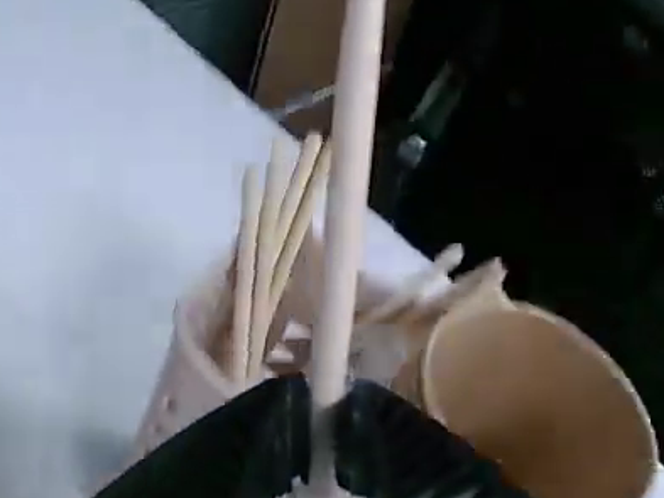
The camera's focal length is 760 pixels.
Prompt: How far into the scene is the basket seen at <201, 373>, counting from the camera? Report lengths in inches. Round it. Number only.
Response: 8

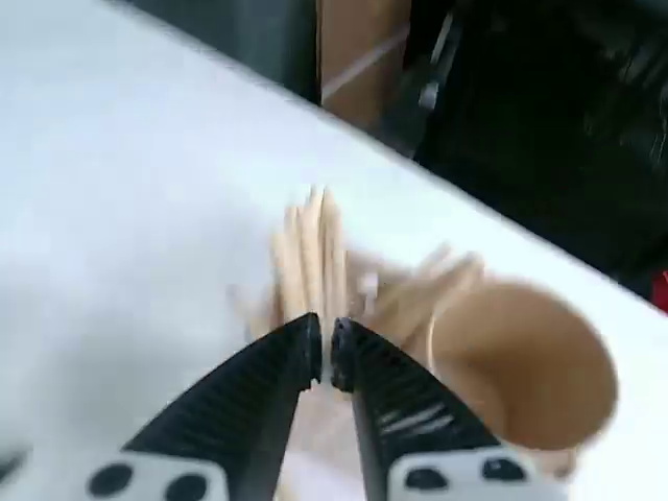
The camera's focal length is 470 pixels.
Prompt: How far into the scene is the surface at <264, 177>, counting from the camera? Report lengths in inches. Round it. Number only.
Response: 18

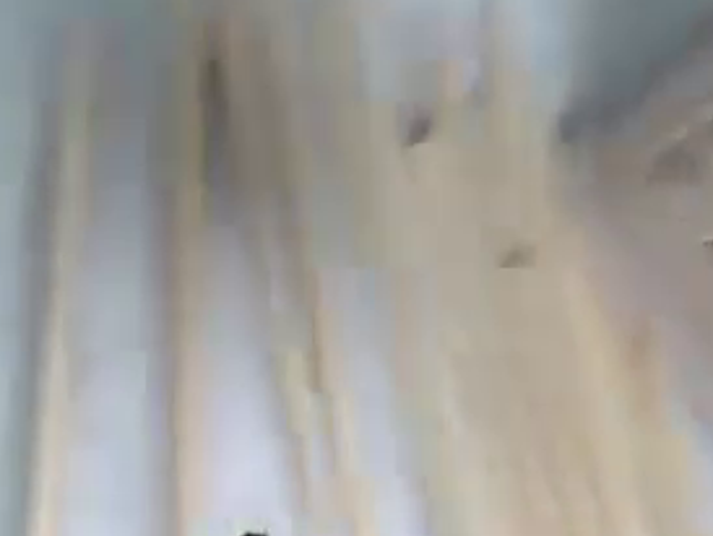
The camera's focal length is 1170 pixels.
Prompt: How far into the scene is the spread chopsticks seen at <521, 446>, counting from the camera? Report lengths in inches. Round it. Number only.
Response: 8

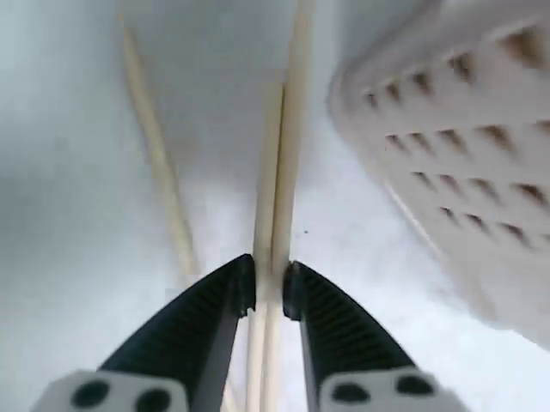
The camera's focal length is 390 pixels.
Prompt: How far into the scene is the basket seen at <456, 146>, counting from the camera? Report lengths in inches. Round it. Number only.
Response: 4

